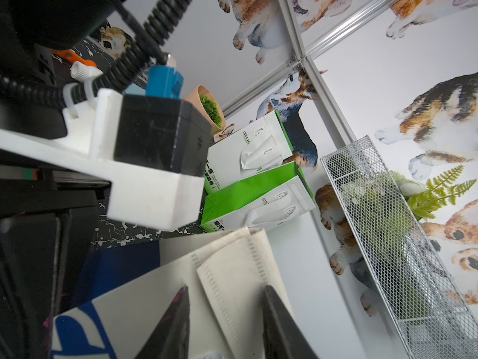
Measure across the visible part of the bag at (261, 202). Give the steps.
Actual size ≈ 26.5 cm
Opposite edges: (201, 225), (307, 185)
Size in pixels = √((307 − 201)² + (225 − 185)²) = 113 px
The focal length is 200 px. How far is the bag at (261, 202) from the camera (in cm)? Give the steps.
Depth = focal length × actual size ÷ size in pixels = 200 × 26.5 ÷ 113 = 46.9 cm
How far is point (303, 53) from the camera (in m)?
0.672
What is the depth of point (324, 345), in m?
0.501
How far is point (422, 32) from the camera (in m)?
0.547
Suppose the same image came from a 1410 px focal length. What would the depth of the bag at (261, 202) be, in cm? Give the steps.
Depth = focal length × actual size ÷ size in pixels = 1410 × 26.5 ÷ 113 = 330.7 cm
